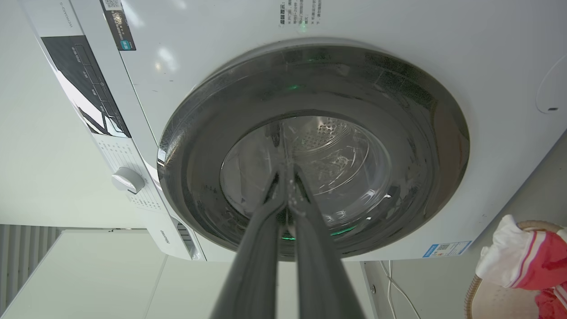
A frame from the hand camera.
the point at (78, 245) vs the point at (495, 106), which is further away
the point at (78, 245)

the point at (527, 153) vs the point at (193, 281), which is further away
the point at (193, 281)

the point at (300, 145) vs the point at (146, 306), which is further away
the point at (146, 306)

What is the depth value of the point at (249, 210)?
479 mm

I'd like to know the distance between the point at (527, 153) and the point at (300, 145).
439 mm

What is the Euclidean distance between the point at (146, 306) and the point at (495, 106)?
1634 mm

